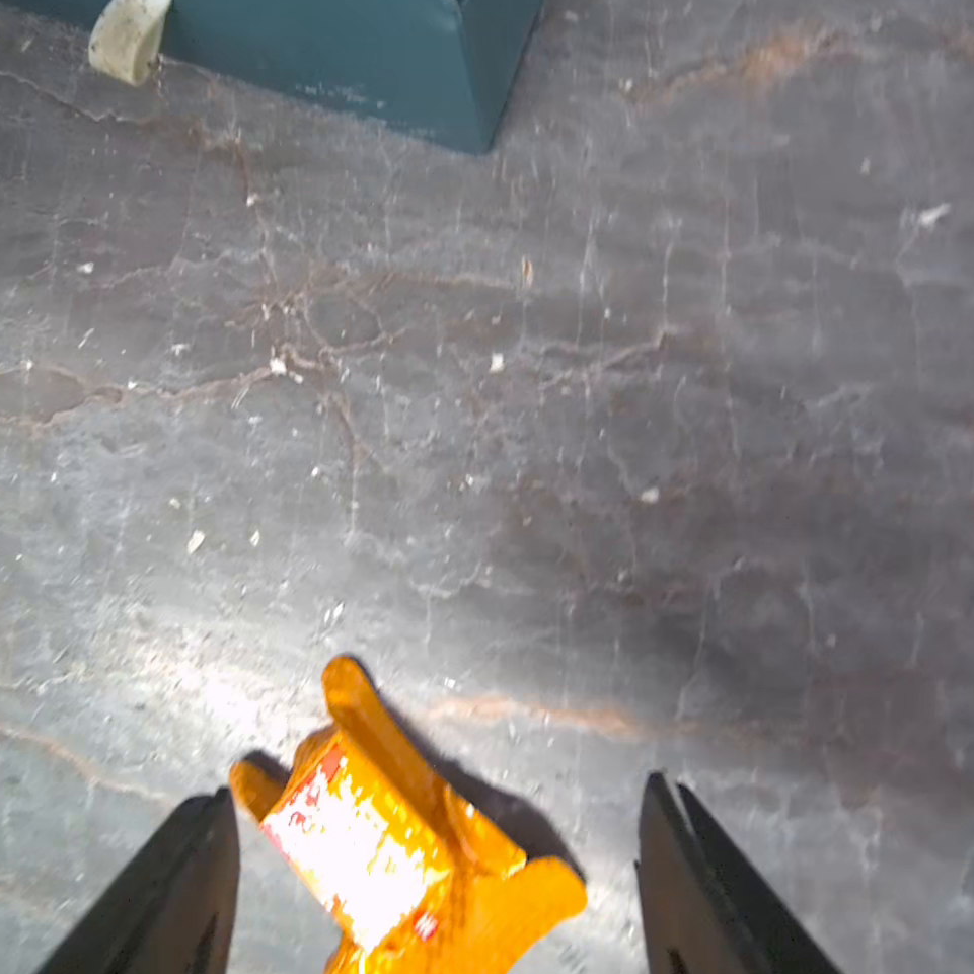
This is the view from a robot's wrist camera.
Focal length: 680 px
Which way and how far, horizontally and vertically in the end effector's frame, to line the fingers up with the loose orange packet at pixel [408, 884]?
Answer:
Left 0.6 cm, down 7.6 cm.
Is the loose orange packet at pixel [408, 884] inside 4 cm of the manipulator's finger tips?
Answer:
No.
